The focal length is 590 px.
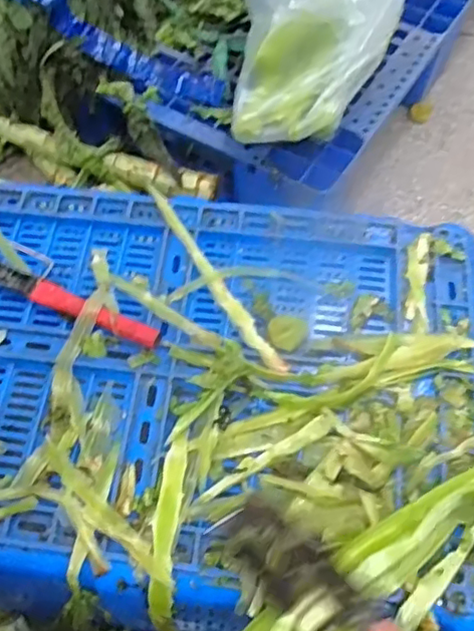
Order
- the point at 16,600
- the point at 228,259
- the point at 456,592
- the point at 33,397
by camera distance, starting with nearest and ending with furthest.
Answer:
the point at 456,592, the point at 33,397, the point at 228,259, the point at 16,600

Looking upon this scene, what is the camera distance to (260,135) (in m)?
0.921

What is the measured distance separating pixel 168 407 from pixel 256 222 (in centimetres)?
21.9

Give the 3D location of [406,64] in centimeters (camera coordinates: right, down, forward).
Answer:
(28.1, -41.5, 109.7)

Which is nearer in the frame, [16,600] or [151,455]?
[151,455]

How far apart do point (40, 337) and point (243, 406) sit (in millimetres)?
202

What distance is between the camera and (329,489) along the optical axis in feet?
1.559

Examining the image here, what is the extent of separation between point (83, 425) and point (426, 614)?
309 mm

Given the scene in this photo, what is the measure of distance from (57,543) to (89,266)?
270 mm

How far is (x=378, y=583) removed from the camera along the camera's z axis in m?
0.418

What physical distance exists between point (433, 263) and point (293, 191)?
39.6cm

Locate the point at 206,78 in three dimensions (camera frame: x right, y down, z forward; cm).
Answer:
(-5.6, -38.7, 104.8)

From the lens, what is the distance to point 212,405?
0.506m

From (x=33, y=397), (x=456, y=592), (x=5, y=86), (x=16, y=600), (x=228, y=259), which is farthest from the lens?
(x=5, y=86)

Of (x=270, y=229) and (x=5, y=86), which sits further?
(x=5, y=86)

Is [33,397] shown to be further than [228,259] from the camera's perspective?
No

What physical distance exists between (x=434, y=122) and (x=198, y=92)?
48.3 cm

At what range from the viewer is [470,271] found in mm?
597

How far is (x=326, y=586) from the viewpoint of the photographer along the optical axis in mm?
400

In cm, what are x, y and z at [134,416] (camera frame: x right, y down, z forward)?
(-9.1, 9.1, 50.5)

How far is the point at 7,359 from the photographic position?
1.745ft

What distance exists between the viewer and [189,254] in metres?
0.594

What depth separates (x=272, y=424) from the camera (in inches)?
19.91
